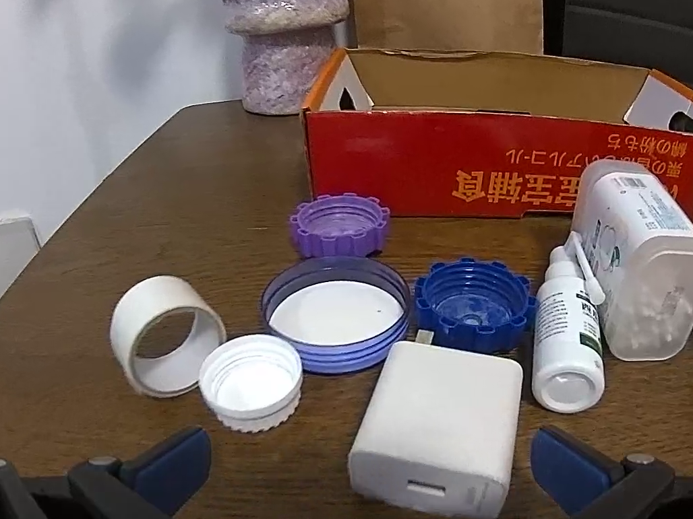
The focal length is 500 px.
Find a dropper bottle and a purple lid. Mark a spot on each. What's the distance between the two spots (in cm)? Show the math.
Dropper bottle: pixel (567, 341), depth ≈ 18.0 cm
Purple lid: pixel (339, 223), depth ≈ 27.5 cm
Offset in the image plane ≈ 11.0 cm
Depth offset = 27.5 - 18.0 = 9.5 cm
Straight-line distance = sqrt(offset in the image plane^2 + depth offset^2) = sqrt(11.0^2 + 9.5^2) = 14.5 cm
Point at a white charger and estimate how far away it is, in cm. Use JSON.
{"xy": [442, 429], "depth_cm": 15.0}
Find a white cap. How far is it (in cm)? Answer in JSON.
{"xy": [250, 382], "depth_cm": 18.6}
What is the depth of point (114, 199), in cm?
35.9
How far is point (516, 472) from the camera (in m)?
0.168
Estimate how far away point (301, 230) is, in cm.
26.4
